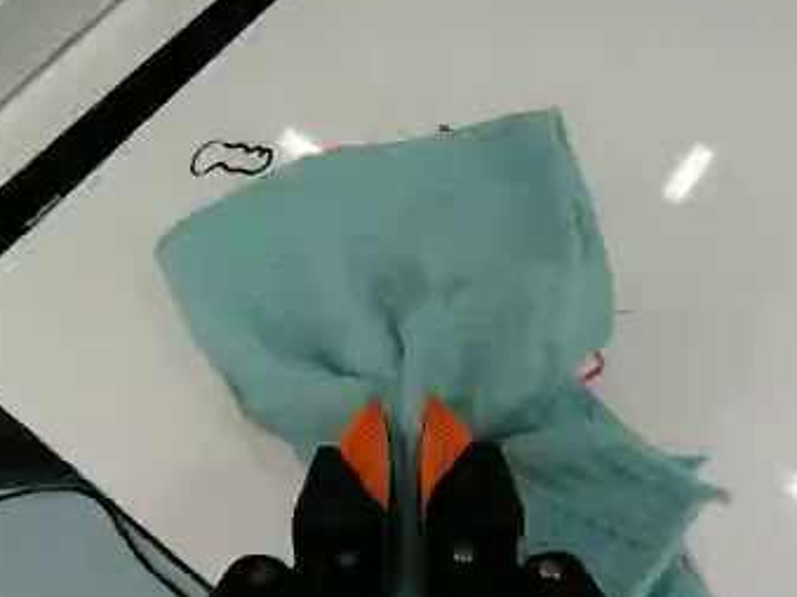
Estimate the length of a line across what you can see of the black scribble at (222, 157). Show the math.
Physical size ~ 3.8 cm
Edge pixels: (193, 159), (273, 155)
Size in the image = sqrt((273 - 193)**2 + (159 - 155)**2) = 80 px
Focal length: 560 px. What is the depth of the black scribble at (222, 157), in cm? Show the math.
Distance from the camera = focal length * physical size / size in the image = 560 * 3.8 / 80 = 26.6 cm
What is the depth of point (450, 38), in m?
0.293
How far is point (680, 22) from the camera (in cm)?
29.8
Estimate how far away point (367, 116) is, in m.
0.275
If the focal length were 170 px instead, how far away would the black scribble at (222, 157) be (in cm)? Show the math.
Distance from the camera = focal length * physical size / size in the image = 170 * 3.8 / 80 = 8.1 cm
